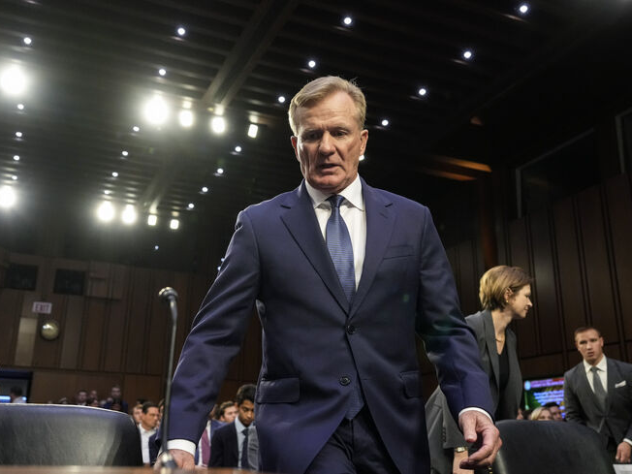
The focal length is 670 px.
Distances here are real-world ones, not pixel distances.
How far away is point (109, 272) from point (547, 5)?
11899 millimetres

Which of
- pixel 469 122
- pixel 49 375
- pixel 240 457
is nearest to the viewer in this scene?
pixel 240 457

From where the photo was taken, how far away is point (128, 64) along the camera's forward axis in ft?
31.7

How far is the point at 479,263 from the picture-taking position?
12.0 meters

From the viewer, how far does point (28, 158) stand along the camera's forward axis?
13.2 meters

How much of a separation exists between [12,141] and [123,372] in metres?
5.94

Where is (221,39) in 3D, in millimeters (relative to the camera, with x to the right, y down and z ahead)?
(-1270, -2670, 9100)

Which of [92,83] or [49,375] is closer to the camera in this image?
[92,83]

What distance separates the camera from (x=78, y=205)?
15.8 meters

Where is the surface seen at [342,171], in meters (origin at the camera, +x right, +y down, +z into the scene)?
(0.06, -0.16, 1.59)

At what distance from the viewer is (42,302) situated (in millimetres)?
15411

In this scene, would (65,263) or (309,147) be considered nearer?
(309,147)

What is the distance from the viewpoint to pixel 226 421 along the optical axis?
8.02m

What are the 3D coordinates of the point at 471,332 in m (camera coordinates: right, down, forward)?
(0.38, 0.23, 1.60)

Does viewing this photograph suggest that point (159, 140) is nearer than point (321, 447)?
No

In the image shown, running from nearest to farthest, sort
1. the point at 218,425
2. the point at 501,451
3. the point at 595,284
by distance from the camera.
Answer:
the point at 501,451 → the point at 218,425 → the point at 595,284

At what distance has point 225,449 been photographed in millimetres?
5819

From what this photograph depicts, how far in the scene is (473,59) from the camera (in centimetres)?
914

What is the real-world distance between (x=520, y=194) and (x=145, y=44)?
273 inches

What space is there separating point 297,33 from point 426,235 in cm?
758

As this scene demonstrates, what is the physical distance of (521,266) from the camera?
1133 centimetres

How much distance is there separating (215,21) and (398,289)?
25.9 ft

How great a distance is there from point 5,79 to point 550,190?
347 inches
